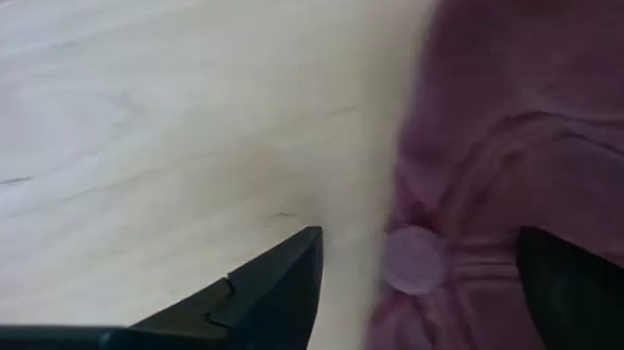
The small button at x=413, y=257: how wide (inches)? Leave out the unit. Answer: 0.6
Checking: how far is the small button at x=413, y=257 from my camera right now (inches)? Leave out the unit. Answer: 4.0
